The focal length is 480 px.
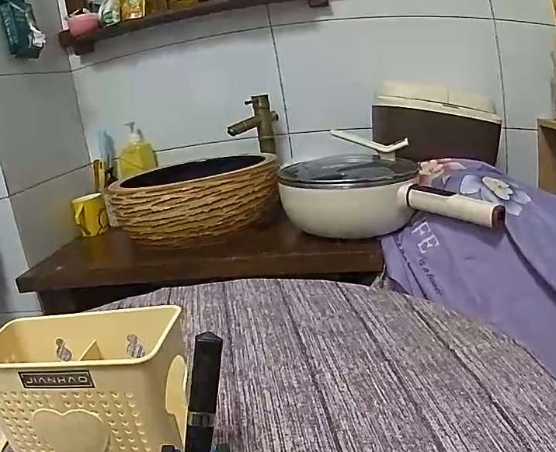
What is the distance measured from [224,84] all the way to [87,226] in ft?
1.742

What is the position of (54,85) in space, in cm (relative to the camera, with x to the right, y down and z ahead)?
(-59.4, -42.1, 119.6)

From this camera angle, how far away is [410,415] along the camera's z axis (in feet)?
1.292

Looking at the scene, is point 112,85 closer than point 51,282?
No

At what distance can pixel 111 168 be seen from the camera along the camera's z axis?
1261 mm

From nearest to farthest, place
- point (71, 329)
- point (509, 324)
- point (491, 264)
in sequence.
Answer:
point (71, 329)
point (509, 324)
point (491, 264)

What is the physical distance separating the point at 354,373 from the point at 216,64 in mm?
999

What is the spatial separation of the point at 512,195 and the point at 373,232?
0.270 meters

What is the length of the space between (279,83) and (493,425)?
1.043 m

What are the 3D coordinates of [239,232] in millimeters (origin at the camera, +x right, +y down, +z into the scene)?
(-78, 13, 980)

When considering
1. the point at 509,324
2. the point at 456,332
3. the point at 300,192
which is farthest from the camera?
the point at 300,192

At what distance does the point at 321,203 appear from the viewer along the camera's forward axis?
858 mm

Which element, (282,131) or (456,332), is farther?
(282,131)

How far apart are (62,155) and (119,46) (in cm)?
35.7

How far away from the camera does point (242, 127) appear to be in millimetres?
1148

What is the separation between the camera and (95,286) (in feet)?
3.285

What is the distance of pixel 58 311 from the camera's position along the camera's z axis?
105.2 centimetres

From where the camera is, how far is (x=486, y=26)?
111.4cm

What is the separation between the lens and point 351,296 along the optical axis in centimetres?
65.6

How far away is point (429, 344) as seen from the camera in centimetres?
50.9

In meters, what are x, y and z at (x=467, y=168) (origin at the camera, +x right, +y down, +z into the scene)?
(0.374, -0.128, 0.890)

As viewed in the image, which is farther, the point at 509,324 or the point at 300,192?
the point at 300,192

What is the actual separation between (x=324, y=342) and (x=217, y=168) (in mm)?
750
